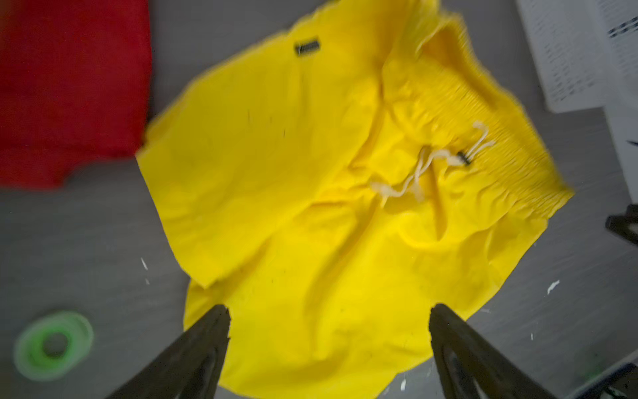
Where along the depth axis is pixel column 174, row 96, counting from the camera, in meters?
Roughly 0.269 meters from the viewpoint.
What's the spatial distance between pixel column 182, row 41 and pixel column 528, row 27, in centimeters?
Approximately 59.9 centimeters.
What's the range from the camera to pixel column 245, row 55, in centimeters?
I'd estimate 28.1 centimeters.
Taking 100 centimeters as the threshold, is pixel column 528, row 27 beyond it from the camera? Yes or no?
no
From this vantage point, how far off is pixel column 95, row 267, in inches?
That's 9.1 inches.
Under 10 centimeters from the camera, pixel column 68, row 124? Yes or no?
no
